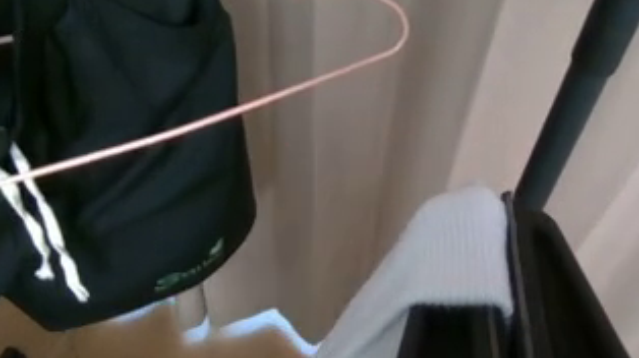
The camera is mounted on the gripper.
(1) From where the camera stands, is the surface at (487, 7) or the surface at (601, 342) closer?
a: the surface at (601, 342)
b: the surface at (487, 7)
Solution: a
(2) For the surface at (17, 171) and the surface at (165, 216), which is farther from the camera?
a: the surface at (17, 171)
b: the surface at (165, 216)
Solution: b
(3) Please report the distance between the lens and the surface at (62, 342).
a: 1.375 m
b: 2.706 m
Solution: a
